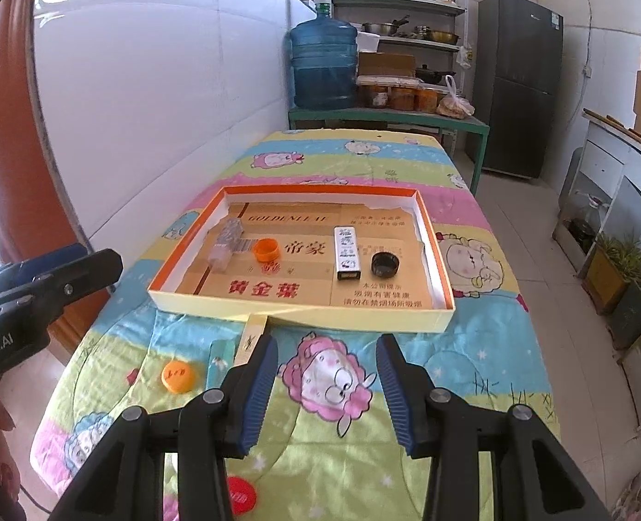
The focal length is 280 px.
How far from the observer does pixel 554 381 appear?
0.629 meters

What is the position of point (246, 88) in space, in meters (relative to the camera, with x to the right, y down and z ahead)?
(-0.199, -0.458, 0.637)

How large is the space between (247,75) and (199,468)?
814 mm

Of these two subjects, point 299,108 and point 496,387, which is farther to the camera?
point 299,108

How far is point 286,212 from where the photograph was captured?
41.0 cm

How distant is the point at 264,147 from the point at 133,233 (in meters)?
0.443

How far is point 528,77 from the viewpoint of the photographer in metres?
1.266

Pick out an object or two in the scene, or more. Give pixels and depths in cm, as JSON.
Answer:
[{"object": "red lid", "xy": [241, 494], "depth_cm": 13.5}, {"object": "orange-rimmed cardboard tray", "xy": [440, 310], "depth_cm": 22.2}, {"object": "orange cap", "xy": [266, 250], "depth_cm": 33.4}, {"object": "white box", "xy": [347, 253], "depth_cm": 31.2}, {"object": "colourful cartoon cloth", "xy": [369, 163], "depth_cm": 55.9}, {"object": "black cap", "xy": [385, 265], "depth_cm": 29.8}]

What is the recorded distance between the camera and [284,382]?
0.213m

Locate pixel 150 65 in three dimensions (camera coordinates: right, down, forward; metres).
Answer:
(-0.260, -0.298, 0.294)

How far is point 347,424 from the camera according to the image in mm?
185

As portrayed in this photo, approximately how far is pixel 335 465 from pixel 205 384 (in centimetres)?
12.6

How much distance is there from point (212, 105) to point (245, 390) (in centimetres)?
59.1

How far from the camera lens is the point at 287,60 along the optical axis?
905 mm

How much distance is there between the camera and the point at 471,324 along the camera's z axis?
24.5 cm

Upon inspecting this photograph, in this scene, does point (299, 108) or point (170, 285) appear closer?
point (170, 285)

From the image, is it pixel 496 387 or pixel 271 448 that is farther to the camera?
pixel 496 387

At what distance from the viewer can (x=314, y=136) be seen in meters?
0.734
